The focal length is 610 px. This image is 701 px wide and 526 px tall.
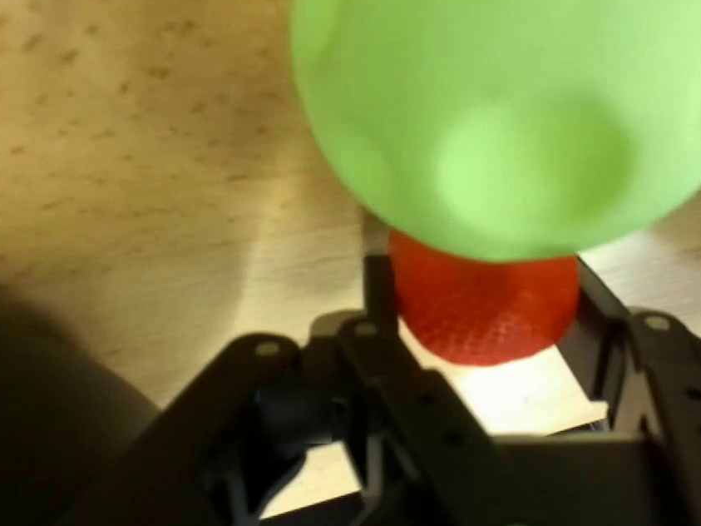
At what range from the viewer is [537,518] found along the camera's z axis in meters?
0.069

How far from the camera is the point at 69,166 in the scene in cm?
12.2

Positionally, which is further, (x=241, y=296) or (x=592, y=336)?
(x=241, y=296)

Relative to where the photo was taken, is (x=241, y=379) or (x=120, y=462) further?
(x=241, y=379)

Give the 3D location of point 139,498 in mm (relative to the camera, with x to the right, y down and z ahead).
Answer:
(-28, 32, 83)

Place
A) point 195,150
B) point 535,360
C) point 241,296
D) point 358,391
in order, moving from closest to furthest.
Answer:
point 358,391 < point 195,150 < point 241,296 < point 535,360

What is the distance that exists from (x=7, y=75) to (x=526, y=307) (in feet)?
0.354

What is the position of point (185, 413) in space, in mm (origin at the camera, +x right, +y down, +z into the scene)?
(-27, 25, 101)

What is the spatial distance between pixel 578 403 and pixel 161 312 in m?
0.197

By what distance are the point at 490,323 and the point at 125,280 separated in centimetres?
8.5

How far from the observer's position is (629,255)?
0.652 ft

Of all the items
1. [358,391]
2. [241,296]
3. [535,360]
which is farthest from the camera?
[535,360]

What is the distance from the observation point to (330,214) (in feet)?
0.489

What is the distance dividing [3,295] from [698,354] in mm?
147

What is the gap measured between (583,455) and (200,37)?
9.4 cm

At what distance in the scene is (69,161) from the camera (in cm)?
12.1

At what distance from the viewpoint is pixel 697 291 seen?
0.229 metres

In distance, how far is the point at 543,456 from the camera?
8.8 cm

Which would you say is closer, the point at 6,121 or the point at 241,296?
the point at 6,121

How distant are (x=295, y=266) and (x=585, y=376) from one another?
76 millimetres

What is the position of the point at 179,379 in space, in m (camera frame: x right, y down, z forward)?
(-0.049, 0.034, 0.179)

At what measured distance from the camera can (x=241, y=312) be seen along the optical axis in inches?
6.51

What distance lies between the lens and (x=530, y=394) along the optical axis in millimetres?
252
